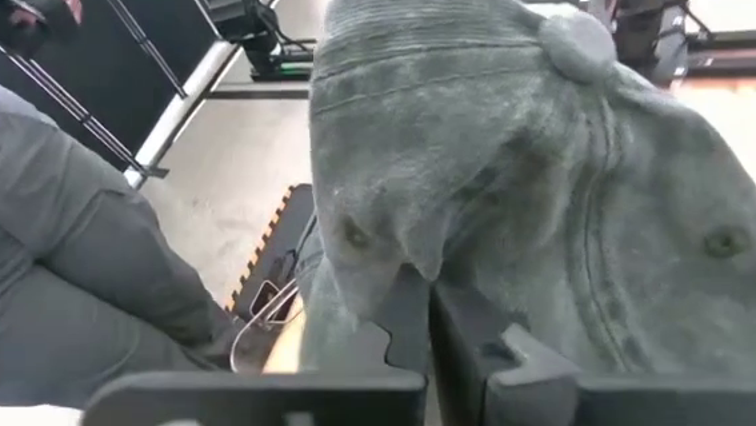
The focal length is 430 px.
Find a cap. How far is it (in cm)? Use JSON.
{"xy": [563, 208], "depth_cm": 10.8}
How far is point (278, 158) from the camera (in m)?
2.139
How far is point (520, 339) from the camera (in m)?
0.068
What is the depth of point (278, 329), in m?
0.516
